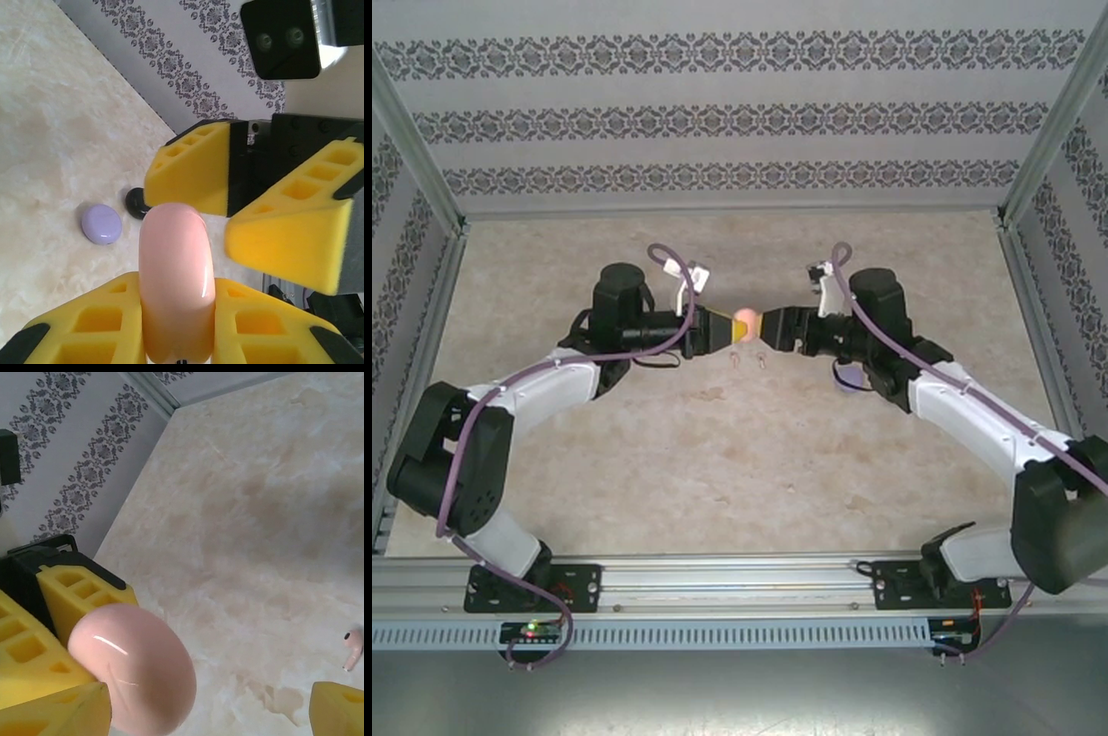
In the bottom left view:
Query: Quick check: fingertips to the case at (134, 671), along the approach axis, how far? I need it in millimetres.
Result: 6
Query: What is the lateral distance, with direction, from the gripper tips to the case at (134, 671)? I need it in millimetres.
Result: 23 left
Query: How far vertically does the case at (134, 671) sit from the gripper's forward line, in the gripper's own frame? I need it in millimetres.
Result: 5 up
